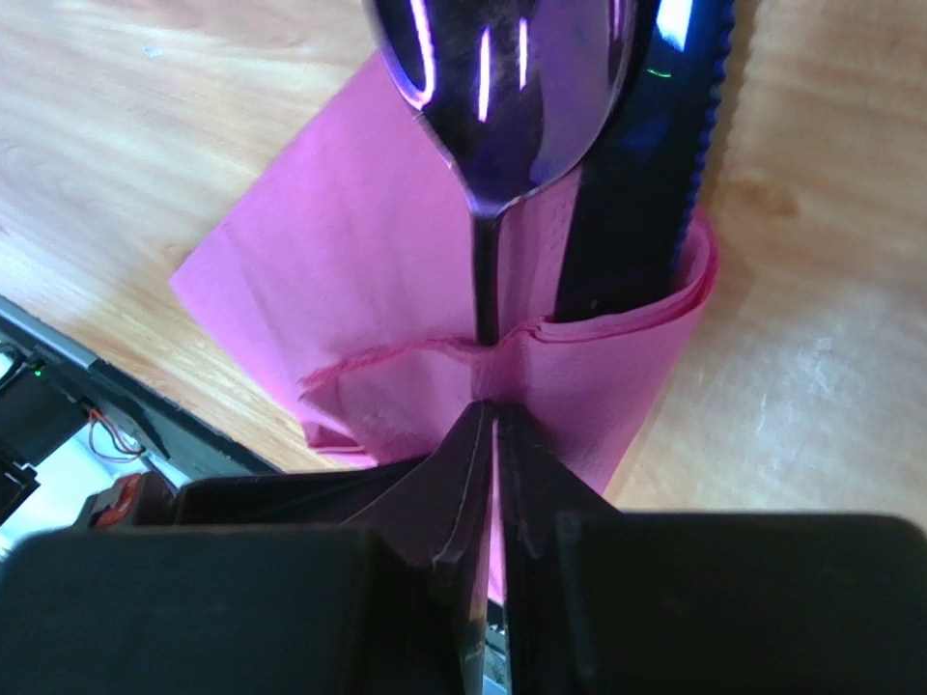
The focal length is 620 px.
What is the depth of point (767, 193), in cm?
8.4
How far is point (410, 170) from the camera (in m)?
0.115
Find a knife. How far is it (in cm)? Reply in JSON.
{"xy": [643, 165], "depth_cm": 8.4}
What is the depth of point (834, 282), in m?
0.087
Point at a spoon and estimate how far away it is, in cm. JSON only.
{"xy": [506, 66], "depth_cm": 8.0}
